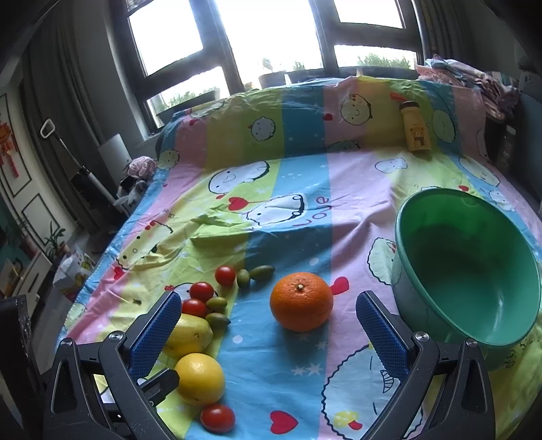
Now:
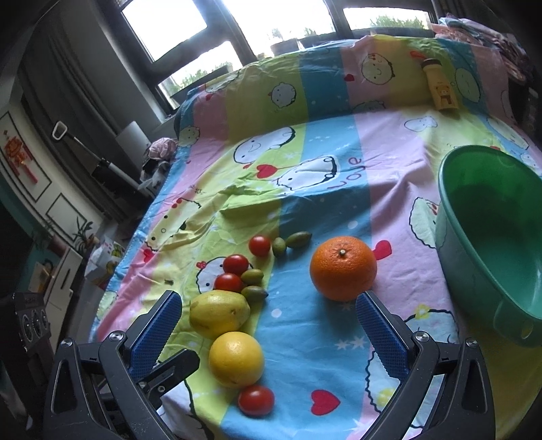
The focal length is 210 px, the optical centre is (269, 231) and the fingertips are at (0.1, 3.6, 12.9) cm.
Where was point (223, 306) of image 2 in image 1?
[188, 330]
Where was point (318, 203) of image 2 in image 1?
[283, 239]
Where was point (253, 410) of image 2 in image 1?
[215, 427]
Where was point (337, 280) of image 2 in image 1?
[294, 312]
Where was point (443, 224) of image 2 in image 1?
[398, 263]
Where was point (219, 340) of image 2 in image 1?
[183, 360]
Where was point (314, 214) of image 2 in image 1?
[279, 249]
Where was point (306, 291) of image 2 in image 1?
[266, 321]
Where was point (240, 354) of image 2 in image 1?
[203, 374]
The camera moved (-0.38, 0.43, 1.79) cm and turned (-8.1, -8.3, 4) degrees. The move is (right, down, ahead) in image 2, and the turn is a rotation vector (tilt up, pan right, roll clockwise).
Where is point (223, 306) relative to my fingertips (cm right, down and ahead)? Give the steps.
Match in image 1: (188, 330)
Lens distortion: too large to triangulate
Depth by eye ≈ 19.0 cm
Right of the camera ≈ -4.4 cm
Down from the camera ≈ 7.3 cm
From the fingertips = (right, down, depth) - fingertips = (-4.4, 7.3, 19.0) - (0.1, 3.6, 12.9) = (-4.5, 3.7, 6.1) cm
Would closing now pinch that exact spot? no
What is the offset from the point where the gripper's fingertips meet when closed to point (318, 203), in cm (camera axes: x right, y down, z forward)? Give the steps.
Match in image 1: (283, 239)
Lens distortion: small
Corrected for the turn = (283, 239) rotated by (8.1, 8.3, -4) degrees = (314, 207)
Disparity in x = 314 - 318 = -4 px, too small to triangulate
Depth by eye ≈ 26.0 cm
Right of the camera ≈ 6.2 cm
Down from the camera ≈ -3.6 cm
From the fingertips = (right, down, depth) - fingertips = (6.2, -3.6, 26.0) - (0.1, 3.6, 12.9) = (6.1, -7.2, 13.1) cm
Would closing now pinch that exact spot? no
